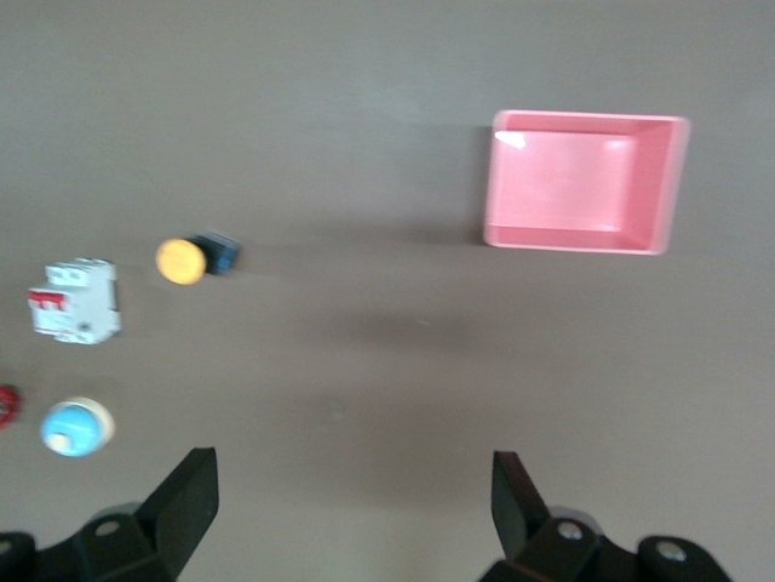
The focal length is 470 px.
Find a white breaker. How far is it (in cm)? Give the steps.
Location: (74, 302)
Endpoints: (69, 262), (77, 343)
Apparent size = √((77 - 69)² + (343 - 262)²) = 81 px
True size ≈ 8.0 cm
Depth = focal length · true size / apparent size = 470 · 8.0 / 81 = 46.4 cm
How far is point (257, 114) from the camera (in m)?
0.445
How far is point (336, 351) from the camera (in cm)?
50.2
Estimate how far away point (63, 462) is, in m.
0.558
